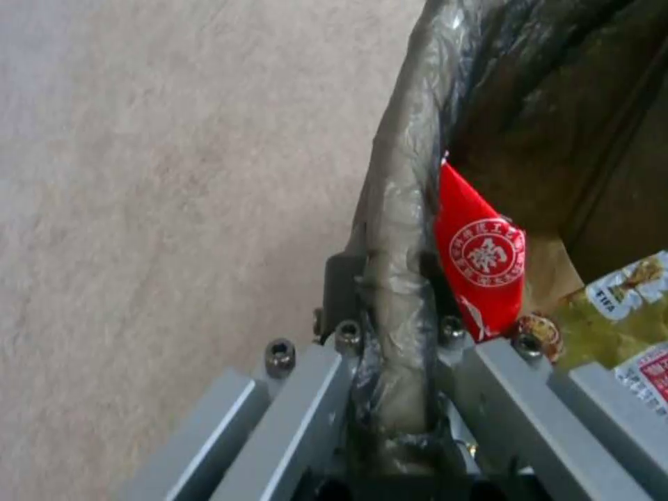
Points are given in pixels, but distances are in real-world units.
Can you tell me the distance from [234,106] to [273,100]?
1.80 inches

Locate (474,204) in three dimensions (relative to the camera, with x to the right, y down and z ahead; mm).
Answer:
(76, -19, 181)

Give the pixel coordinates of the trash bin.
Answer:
[404,209]

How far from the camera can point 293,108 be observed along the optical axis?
401 mm

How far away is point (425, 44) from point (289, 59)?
0.311 meters

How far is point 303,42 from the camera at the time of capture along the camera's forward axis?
42.7cm

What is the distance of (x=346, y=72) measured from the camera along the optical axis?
0.419m

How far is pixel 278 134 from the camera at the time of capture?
39.0cm

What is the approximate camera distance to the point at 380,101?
0.411 m

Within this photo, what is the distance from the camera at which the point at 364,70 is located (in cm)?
42.1

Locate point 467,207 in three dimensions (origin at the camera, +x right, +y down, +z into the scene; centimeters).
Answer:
(7.3, -1.9, 18.4)

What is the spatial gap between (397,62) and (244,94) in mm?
193

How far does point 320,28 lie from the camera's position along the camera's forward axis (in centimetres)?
43.4

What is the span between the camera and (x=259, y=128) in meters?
0.390

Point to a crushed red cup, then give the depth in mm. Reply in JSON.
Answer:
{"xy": [483, 257], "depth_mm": 189}

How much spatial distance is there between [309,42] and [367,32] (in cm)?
7.6
